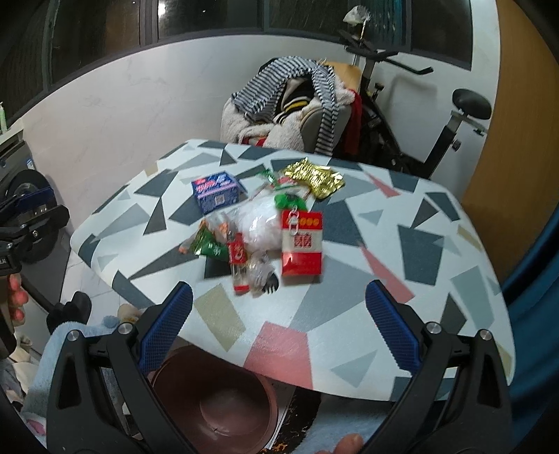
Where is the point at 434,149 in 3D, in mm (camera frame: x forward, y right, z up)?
(760, 710, 340)

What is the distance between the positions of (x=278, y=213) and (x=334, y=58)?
1458mm

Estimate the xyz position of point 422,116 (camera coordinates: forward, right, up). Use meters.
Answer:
(0.949, 0.842, 0.635)

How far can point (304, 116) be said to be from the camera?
2.369ft

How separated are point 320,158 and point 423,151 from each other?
878mm

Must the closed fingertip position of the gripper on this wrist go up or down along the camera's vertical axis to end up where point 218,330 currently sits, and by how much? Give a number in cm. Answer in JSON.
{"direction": "down", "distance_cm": 9.9}

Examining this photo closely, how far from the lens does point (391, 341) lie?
0.075 metres

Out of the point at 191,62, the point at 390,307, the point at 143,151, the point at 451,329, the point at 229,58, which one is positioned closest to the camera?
the point at 390,307

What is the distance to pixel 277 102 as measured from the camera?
85.4 cm

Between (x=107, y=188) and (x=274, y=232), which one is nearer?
(x=274, y=232)

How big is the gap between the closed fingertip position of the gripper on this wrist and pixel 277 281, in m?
0.177

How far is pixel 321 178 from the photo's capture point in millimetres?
488

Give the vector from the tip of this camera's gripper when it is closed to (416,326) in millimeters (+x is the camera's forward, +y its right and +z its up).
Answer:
(-64, 53, -4)

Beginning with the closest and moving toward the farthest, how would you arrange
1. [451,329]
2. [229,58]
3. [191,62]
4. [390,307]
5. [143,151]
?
[390,307], [451,329], [191,62], [229,58], [143,151]

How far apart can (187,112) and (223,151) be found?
0.614 meters

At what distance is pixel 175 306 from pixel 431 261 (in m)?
0.394

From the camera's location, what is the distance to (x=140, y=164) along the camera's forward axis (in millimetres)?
1036

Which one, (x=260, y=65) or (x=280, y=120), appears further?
(x=260, y=65)

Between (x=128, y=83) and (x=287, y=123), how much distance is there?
2.911 ft

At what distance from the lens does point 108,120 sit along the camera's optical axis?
0.782m

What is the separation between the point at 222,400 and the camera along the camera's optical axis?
42.9cm

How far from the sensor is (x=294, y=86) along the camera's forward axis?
2.566 ft

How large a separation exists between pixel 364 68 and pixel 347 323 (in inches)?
49.28

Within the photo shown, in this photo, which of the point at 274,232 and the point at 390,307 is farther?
the point at 274,232

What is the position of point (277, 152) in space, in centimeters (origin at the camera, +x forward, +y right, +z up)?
(65.2, -0.6, 22.6)

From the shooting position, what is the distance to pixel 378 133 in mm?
1060

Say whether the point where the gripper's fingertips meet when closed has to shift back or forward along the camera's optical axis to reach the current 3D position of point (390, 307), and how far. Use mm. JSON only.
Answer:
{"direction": "back", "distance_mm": 48}
